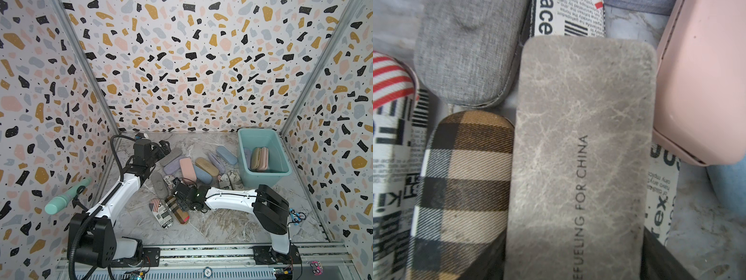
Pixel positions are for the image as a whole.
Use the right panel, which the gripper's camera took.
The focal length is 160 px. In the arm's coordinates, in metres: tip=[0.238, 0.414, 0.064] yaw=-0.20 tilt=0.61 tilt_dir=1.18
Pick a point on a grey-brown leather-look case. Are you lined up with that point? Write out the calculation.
Grey-brown leather-look case: pixel (581, 124)
Going straight down, the gripper lands at: (577, 235)
Error right in the picture ≈ -0.002 m
Error up in the picture ≈ 0.056 m
Picture right, in the arm's axes = (cos(yaw), sin(yaw)) = (cos(-0.20), sin(-0.20)) = (0.980, -0.199)
Picture up, in the arm's axes = (-sin(yaw), cos(yaw)) = (0.199, 0.980)
Move = error right * picture right + error up * picture up = -0.002 * (0.980, -0.199) + 0.056 * (0.199, 0.980) = (0.009, 0.055) m
Target = tip + move = (0.238, 0.414) + (0.009, 0.055) = (0.247, 0.469) m
Length of the move = sqrt(0.009^2 + 0.055^2) = 0.056 m
Lined up (within 0.02 m)? 0.056 >= 0.02, so no
